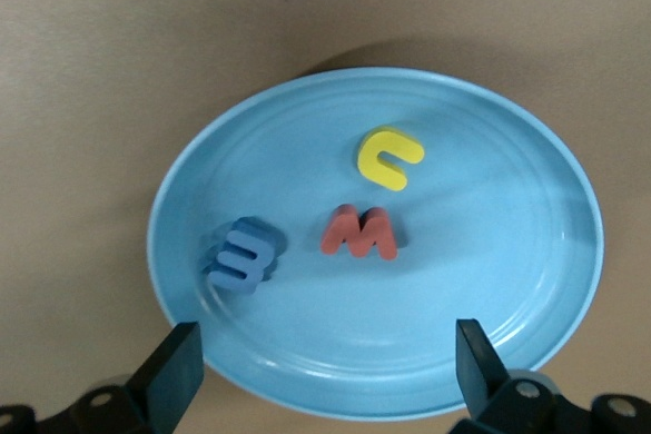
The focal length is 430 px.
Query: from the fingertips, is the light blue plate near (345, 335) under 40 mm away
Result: no
